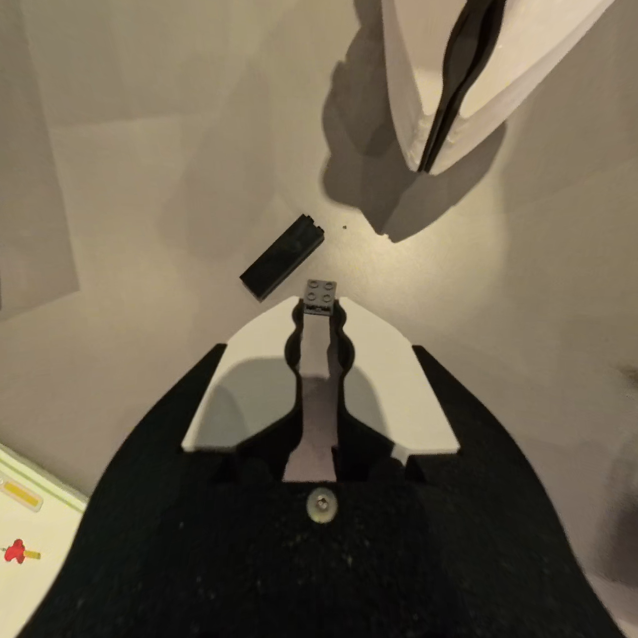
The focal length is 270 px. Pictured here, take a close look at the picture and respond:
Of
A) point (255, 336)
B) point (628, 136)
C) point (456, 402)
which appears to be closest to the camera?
point (456, 402)

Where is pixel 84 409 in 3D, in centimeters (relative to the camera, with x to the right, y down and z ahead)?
(-14.1, 5.5, 16.1)

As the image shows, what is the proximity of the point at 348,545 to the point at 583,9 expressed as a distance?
13.2 centimetres

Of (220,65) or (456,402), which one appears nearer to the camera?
(456,402)

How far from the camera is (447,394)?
7.7 centimetres

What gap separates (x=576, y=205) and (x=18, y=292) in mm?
318

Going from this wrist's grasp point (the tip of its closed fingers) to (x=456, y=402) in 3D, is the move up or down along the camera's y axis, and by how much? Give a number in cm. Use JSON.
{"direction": "down", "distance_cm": 3.2}

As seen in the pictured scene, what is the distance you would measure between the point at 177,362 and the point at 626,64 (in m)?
0.280

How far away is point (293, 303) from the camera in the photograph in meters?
0.119

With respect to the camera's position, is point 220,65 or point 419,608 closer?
point 419,608

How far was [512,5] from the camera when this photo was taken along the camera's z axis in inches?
2.71

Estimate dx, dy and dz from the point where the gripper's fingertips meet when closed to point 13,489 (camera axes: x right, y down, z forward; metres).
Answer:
(-0.185, 0.112, 0.018)

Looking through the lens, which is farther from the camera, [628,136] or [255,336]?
[628,136]

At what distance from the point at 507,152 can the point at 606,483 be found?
0.176 m

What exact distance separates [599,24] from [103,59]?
0.266m

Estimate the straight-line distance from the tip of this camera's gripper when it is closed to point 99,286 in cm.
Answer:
13.2

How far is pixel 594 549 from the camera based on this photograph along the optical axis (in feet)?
0.448

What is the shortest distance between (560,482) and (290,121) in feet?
0.783

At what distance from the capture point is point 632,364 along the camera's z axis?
13.4 centimetres

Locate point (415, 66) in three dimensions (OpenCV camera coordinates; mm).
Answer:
(29, -76, 81)

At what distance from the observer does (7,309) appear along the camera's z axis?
0.164m

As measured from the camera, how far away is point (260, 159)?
0.491 feet

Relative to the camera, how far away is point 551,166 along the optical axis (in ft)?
0.448

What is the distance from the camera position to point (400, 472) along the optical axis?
2.28 inches

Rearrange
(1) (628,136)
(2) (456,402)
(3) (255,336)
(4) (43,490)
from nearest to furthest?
(2) (456,402), (3) (255,336), (1) (628,136), (4) (43,490)

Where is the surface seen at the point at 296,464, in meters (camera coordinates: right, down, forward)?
(-0.012, 0.082, 0.150)

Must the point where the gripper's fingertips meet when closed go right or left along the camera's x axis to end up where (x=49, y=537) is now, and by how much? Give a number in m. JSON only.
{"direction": "left", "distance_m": 0.161}
